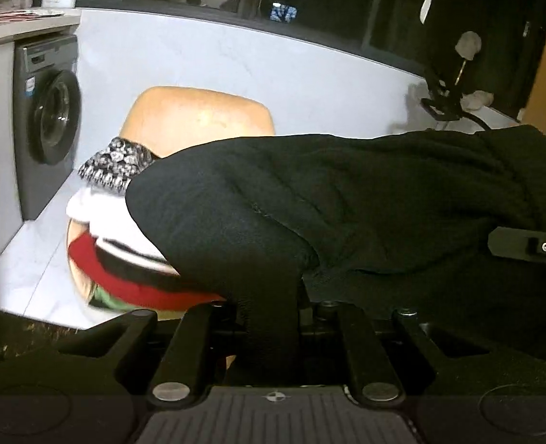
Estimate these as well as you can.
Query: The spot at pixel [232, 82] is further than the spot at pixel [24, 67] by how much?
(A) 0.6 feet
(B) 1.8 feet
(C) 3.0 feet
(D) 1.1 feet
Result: C
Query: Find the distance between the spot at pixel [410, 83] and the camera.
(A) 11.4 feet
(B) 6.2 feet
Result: B
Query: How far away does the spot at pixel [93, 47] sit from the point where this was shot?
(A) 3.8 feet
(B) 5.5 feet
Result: B
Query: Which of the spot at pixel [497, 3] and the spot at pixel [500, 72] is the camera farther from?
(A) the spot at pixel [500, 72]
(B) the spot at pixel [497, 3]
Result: A
